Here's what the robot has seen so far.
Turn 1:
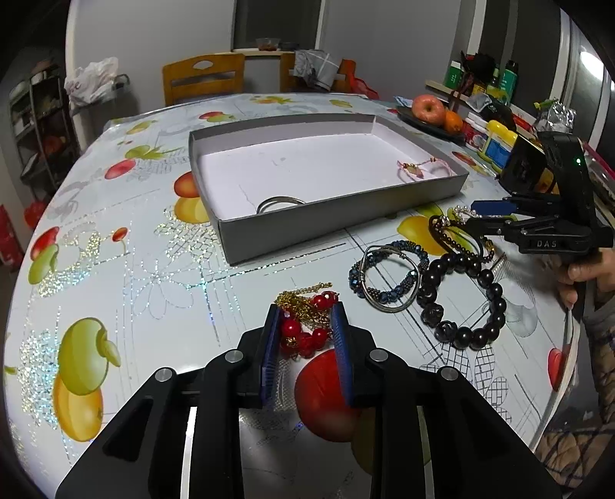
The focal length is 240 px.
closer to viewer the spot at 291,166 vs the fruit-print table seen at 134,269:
fruit-print table seen at 134,269
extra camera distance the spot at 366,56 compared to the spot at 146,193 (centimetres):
91.9
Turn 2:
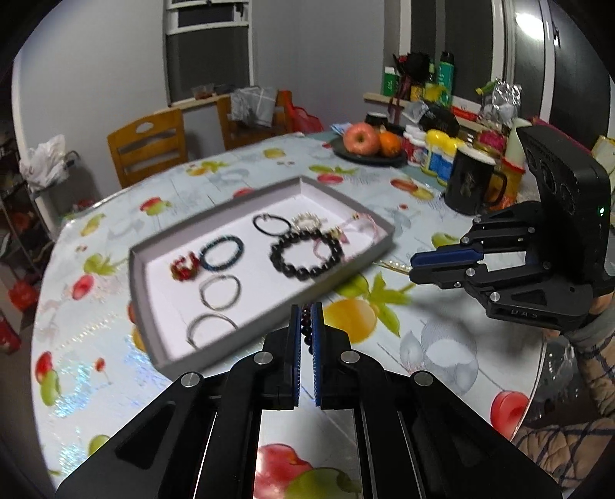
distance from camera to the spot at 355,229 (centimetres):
32.9
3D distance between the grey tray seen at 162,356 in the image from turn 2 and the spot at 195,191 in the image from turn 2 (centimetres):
35.7
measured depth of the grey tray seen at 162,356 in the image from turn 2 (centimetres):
17.4
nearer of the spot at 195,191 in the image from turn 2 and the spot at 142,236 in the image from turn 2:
spot at 142,236 in the image from turn 2
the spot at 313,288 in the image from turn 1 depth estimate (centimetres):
14.9
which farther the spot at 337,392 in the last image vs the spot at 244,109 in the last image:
spot at 244,109 in the last image
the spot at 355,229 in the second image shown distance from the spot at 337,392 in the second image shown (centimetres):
28.0
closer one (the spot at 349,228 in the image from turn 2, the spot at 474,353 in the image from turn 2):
spot at 474,353 in the image from turn 2
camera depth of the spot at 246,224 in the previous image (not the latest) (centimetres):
13.4
